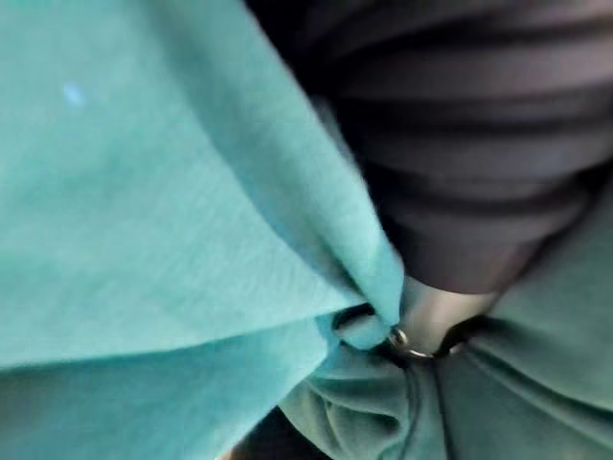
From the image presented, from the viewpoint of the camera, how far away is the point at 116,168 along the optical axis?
52 millimetres

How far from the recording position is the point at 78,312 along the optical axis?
4.9 cm

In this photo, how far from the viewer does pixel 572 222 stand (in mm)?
68

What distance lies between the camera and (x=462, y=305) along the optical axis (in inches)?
3.18

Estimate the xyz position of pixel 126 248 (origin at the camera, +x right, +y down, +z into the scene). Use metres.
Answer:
(-0.033, 0.002, 0.051)

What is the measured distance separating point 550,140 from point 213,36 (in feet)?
0.20

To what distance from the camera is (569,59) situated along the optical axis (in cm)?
4.4

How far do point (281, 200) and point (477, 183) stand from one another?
0.138 feet

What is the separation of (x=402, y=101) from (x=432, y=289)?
5.0 cm

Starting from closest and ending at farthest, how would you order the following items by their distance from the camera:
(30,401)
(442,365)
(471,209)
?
(30,401) → (471,209) → (442,365)

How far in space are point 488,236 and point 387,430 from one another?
6.5 cm

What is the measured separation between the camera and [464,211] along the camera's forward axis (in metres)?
0.07

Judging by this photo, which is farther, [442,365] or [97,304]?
[442,365]

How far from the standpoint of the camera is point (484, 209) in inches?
2.55

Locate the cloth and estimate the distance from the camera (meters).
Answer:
(192, 192), 0.056 meters

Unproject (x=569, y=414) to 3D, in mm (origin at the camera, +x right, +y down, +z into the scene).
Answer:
(65, 45, 72)

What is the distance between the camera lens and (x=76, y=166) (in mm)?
50

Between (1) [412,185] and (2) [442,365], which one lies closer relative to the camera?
(1) [412,185]
